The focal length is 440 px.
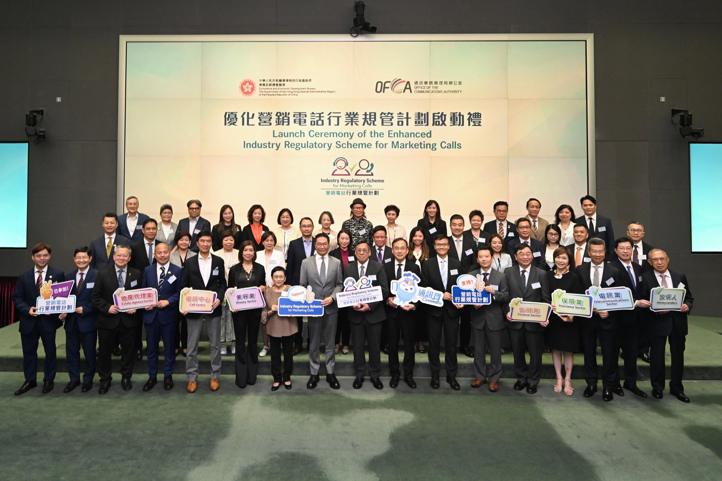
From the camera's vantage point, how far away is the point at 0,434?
12.2 feet

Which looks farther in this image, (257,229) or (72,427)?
(257,229)

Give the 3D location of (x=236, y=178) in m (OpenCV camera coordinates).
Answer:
(-2.10, -1.05, 7.44)

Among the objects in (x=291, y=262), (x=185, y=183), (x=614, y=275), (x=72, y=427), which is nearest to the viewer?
(x=72, y=427)

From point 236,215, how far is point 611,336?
578 centimetres

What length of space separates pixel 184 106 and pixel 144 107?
2.27 feet

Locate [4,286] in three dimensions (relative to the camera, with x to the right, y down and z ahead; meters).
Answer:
(-6.10, 0.79, 7.52)

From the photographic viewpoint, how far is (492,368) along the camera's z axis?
4738 mm

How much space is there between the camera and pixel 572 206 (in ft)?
24.3

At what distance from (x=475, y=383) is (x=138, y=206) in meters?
4.97

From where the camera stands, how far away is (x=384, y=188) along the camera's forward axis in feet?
24.4

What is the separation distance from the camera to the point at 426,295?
183 inches

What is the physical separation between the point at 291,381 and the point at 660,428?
11.8ft

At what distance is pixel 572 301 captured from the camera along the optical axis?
4.49 metres

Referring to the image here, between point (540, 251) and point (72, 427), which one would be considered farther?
point (540, 251)

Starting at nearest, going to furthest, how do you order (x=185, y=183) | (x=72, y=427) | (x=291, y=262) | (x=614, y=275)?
(x=72, y=427)
(x=614, y=275)
(x=291, y=262)
(x=185, y=183)

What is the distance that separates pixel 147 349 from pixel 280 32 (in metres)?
5.56

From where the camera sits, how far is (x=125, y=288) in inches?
183

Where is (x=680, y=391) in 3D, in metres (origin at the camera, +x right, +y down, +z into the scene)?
(3.27, 1.55, 4.50)

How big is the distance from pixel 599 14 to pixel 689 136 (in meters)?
2.55

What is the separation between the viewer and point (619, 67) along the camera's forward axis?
24.4ft

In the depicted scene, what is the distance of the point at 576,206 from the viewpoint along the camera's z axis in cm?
741
